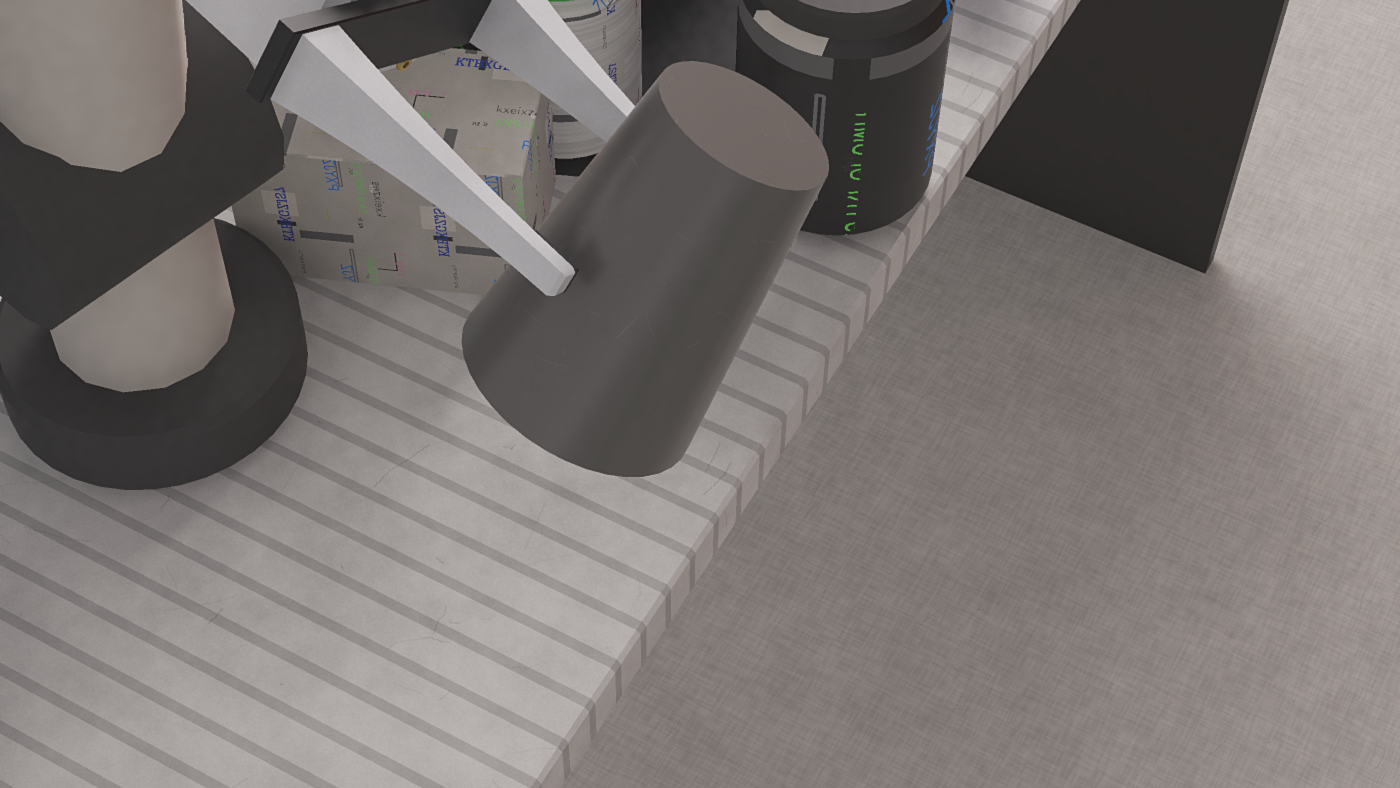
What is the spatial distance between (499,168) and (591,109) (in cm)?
30.0

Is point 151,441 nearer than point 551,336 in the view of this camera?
No

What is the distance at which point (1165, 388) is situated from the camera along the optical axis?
6.358 ft

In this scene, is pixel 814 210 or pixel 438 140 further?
pixel 814 210

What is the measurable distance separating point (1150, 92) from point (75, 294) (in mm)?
1236

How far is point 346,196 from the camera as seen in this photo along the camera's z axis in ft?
3.138

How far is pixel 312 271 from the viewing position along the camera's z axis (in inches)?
39.32

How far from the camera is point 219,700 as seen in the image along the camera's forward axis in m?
0.878

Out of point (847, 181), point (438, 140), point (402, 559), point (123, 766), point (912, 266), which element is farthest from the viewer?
point (912, 266)

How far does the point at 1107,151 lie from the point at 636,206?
4.768ft

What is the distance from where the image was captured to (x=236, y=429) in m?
0.925

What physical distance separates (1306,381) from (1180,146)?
225mm

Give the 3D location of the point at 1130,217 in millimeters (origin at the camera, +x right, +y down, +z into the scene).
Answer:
(374, -153, 2010)

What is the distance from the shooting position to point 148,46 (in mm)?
775

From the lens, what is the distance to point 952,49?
43.00 inches

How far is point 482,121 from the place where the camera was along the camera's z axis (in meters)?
0.952

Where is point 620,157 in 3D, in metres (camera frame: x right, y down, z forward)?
(-0.020, -0.058, 0.573)
